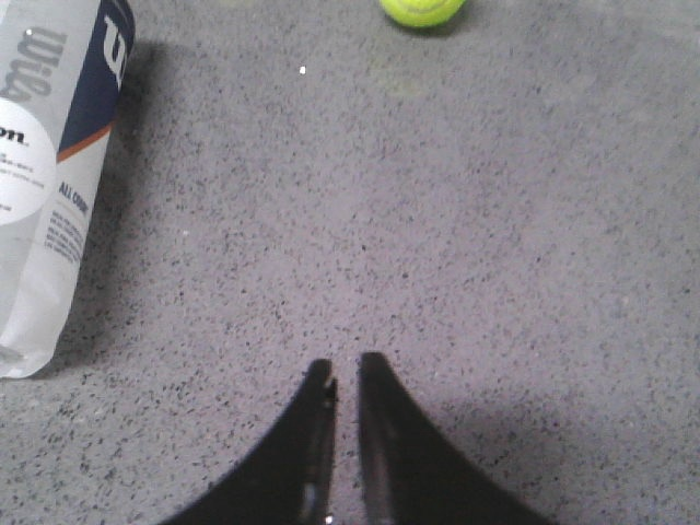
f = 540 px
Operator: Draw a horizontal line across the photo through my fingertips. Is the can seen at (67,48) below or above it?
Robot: Above.
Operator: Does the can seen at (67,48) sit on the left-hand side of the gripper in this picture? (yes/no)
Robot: Yes.
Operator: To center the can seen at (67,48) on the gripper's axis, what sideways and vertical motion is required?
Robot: Left 14.1cm, up 7.0cm.
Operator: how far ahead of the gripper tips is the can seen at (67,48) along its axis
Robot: ~18.5cm.
